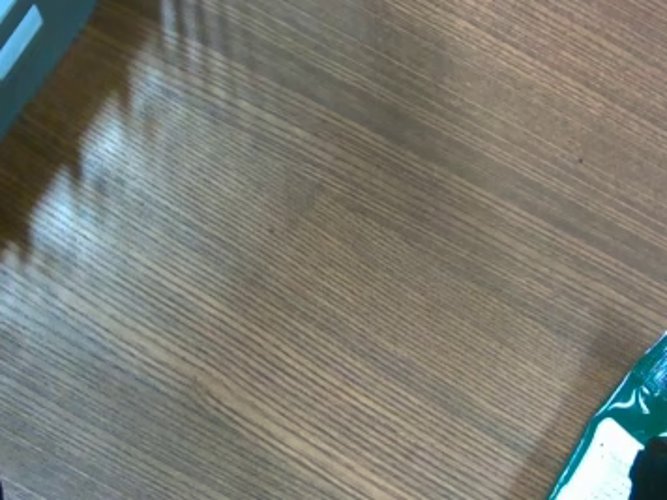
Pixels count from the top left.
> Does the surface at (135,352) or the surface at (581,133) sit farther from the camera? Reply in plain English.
Checking the surface at (135,352) against the surface at (581,133), the farther from the camera turns out to be the surface at (581,133).
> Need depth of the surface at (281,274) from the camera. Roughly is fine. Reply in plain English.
From where the picture was taken, the surface at (281,274) is about 0.25 meters away.
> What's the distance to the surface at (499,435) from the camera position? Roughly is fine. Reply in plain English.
The z-distance from the camera to the surface at (499,435) is 0.25 meters.
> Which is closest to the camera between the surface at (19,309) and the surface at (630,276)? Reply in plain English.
In this photo, of the surface at (19,309) and the surface at (630,276), the one closer to the camera is the surface at (19,309).
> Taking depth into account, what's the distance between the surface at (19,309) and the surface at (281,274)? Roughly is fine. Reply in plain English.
A string stretched from the surface at (19,309) to the surface at (281,274) would measure 0.10 meters.
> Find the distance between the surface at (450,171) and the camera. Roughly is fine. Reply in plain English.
Judging by eye, the surface at (450,171) is 0.26 meters from the camera.
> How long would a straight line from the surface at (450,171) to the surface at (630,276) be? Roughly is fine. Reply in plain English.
Straight-line distance, the surface at (450,171) to the surface at (630,276): 0.09 meters.
